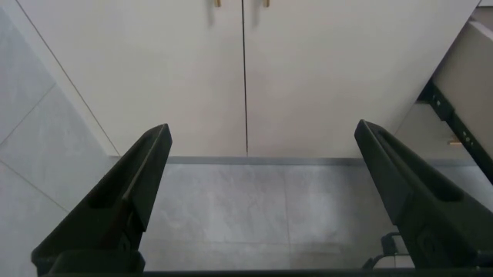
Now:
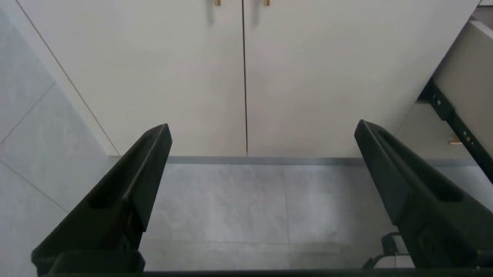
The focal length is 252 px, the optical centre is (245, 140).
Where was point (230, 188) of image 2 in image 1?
[230, 189]
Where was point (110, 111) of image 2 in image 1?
[110, 111]
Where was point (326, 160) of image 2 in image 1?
[326, 160]
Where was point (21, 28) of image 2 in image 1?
[21, 29]
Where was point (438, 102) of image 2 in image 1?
[438, 103]
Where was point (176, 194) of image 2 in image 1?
[176, 194]
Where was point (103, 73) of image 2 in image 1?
[103, 74]
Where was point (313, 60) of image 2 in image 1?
[313, 61]
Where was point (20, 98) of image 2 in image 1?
[21, 99]
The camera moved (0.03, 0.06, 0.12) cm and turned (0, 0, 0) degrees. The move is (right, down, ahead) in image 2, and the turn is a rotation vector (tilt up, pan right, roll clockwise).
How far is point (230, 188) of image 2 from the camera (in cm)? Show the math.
Same point in image 1: (230, 189)
Lens distortion: small
Without the rotation = (230, 189) rotated by (0, 0, 0) degrees = (230, 189)
Disparity in y = 189 - 188 = 1 px, too small to triangulate
Estimated depth ≈ 77.7 cm
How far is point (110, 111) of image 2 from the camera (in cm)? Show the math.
Same point in image 1: (110, 111)
Lens distortion: small
Without the rotation = (110, 111) rotated by (0, 0, 0) degrees = (110, 111)
Disparity in x = 110 - 110 = 0 px, too small to triangulate
Estimated depth ≈ 60.2 cm
